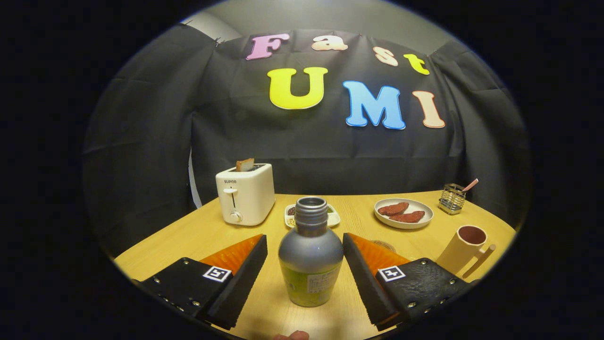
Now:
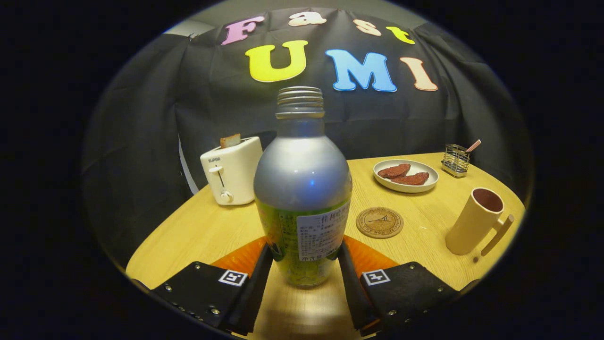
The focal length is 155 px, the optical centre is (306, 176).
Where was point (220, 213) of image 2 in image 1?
[226, 230]
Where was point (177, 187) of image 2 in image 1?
[182, 194]
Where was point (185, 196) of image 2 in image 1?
[187, 204]
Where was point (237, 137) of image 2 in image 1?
[251, 161]
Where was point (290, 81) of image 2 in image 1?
[307, 111]
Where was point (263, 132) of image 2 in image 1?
[274, 159]
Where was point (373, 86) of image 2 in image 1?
[384, 122]
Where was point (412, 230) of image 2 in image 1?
hidden
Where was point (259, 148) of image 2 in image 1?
[271, 176]
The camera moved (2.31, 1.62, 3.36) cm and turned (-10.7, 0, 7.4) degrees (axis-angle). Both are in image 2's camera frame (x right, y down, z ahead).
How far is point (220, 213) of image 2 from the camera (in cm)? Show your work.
Same point in image 1: (226, 230)
Lens distortion: too large to triangulate
Depth by eye: about 33.0 cm
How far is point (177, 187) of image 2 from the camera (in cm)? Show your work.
Same point in image 1: (182, 194)
Lens distortion: too large to triangulate
Depth by eye: about 62.5 cm
